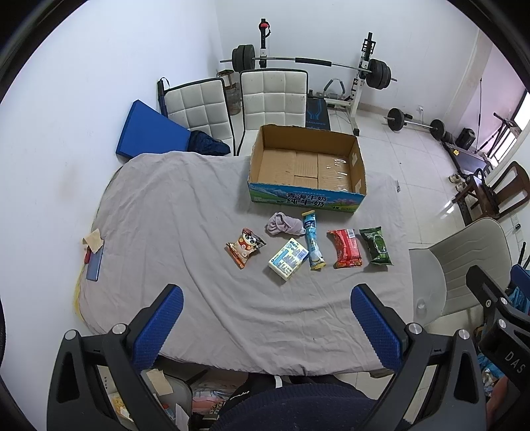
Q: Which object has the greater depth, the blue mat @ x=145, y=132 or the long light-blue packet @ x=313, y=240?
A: The blue mat is further.
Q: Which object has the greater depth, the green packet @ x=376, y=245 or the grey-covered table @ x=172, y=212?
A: The grey-covered table is further.
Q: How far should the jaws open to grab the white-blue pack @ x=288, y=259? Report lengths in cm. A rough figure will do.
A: I'd estimate 6 centimetres.
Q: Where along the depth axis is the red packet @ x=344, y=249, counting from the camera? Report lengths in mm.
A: 493 millimetres or so.
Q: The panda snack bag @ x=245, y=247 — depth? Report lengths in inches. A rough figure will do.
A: Maybe 19 inches.
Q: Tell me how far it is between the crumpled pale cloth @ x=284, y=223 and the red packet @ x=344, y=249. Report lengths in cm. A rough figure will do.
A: Somewhere around 17 centimetres.
